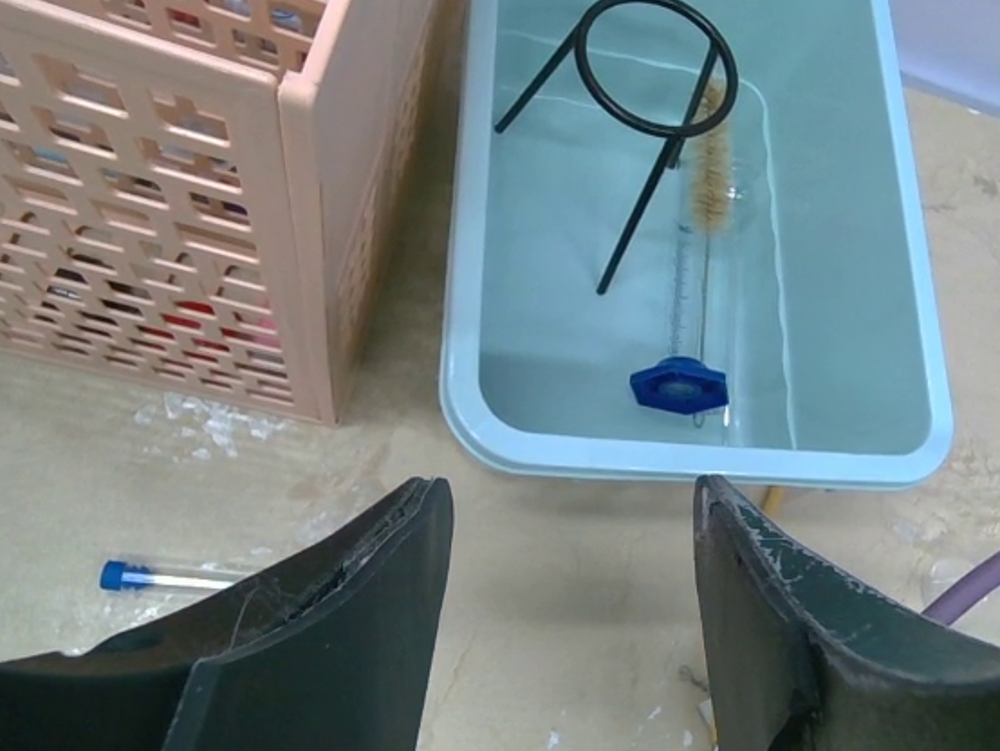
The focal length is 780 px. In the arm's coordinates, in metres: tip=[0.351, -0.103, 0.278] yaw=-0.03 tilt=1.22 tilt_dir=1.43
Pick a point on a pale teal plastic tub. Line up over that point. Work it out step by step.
Pale teal plastic tub: pixel (836, 419)
Where the gripper would land: (430, 599)
Offset right in the image: about 0.185 m
Offset up in the image: about 0.087 m
Image right, in the arm's axes = (cos(yaw), sin(yaw)) = (cos(-0.03), sin(-0.03)) = (1.000, -0.030)
Image up, in the arm's axes = (-sin(yaw), cos(yaw)) = (0.030, 1.000)
Move = offset right * image right + offset up * image up = 0.185 * (1.000, -0.030) + 0.087 * (0.030, 1.000) = (0.188, 0.081) m
Target = tip + move = (0.351, -0.103) + (0.188, 0.081) = (0.539, -0.022) m
Length of the move = sqrt(0.188^2 + 0.081^2) = 0.205 m
Lined up before moving (within 0.02 m)? 0.205 >= 0.02, so no
